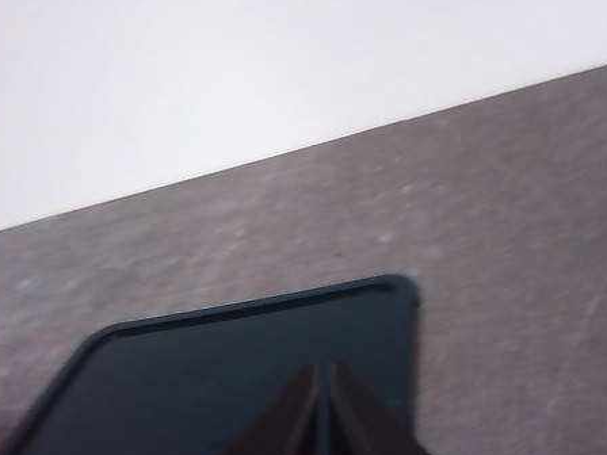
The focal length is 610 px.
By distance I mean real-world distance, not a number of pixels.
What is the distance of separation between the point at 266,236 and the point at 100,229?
0.272 metres

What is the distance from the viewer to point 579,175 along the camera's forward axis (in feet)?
1.523

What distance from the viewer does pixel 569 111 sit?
0.574 m

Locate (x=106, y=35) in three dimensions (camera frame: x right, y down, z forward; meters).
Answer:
(-0.227, -0.221, 0.719)

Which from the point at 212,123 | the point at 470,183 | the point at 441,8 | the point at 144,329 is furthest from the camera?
the point at 212,123

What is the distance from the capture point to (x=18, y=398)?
452 mm

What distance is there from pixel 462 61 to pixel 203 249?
35.0 cm

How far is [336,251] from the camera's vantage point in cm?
48.6

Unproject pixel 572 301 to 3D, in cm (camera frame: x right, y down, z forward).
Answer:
(15.2, 4.2, 34.2)

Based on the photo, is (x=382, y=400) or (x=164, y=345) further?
(x=164, y=345)

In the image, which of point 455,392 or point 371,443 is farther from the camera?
point 455,392

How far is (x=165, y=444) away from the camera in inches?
13.51

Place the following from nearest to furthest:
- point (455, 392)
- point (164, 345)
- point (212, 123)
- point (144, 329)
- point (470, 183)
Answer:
1. point (455, 392)
2. point (164, 345)
3. point (144, 329)
4. point (470, 183)
5. point (212, 123)

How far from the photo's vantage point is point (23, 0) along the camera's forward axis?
0.714 metres

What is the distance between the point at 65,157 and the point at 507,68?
552 millimetres

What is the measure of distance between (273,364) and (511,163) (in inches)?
11.14

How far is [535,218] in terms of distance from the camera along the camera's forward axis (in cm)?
43.0

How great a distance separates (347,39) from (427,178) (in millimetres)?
218

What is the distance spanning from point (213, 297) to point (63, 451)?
0.156 m

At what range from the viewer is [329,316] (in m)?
0.400

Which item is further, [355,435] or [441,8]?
[441,8]

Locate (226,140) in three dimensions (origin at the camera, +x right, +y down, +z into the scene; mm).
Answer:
(-94, -108, 758)

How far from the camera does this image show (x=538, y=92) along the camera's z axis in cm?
64.4
